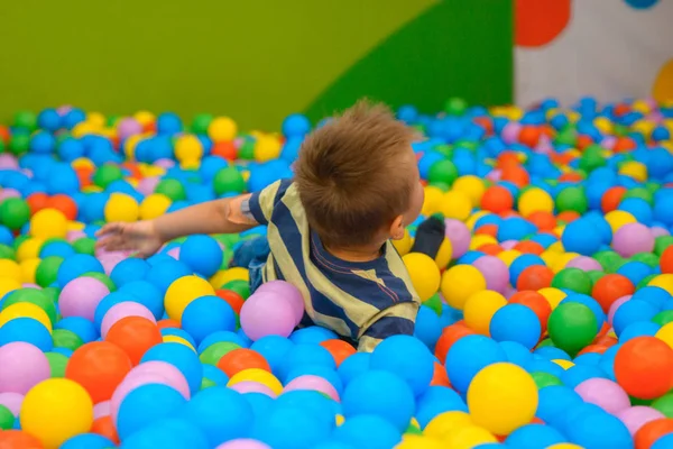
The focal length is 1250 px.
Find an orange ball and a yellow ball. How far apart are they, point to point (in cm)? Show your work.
Orange ball: at (99, 368), depth ~ 134.7 cm
Yellow ball: at (503, 397), depth ~ 127.3 cm
Offset across the image ~ 42.7 cm
Depth offset = 134.7 - 127.3 = 7.4 cm
Total distance = sqrt(offset across the image**2 + depth offset**2) = sqrt(42.7**2 + 7.4**2) = 43.3 cm
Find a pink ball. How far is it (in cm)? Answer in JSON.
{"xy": [604, 394], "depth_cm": 137.9}
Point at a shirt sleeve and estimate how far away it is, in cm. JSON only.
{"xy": [389, 324], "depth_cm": 154.0}
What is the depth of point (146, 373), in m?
1.281
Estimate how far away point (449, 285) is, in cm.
177.1
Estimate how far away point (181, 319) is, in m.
1.638
